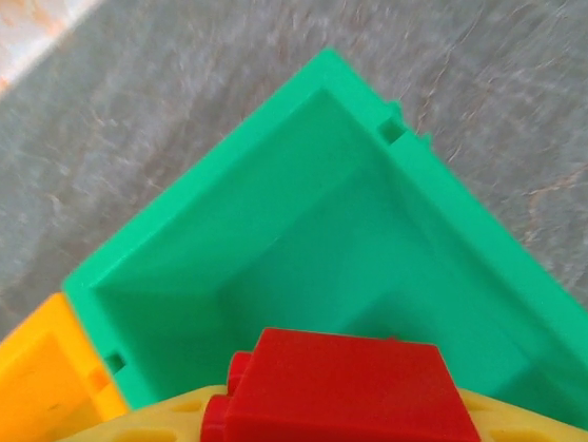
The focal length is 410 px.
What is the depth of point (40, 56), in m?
0.263
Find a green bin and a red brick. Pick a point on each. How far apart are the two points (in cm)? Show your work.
Green bin: at (486, 253), depth ≈ 11.0 cm
Red brick: at (338, 422), depth ≈ 6.0 cm
Gap in the image plane ≈ 4.7 cm
Depth gap = 11.0 - 6.0 = 5.0 cm
Distance = √(gap in the image plane² + depth gap²) = √(4.7² + 5.0²) = 6.9 cm
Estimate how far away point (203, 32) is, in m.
0.233
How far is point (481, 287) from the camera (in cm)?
14.7
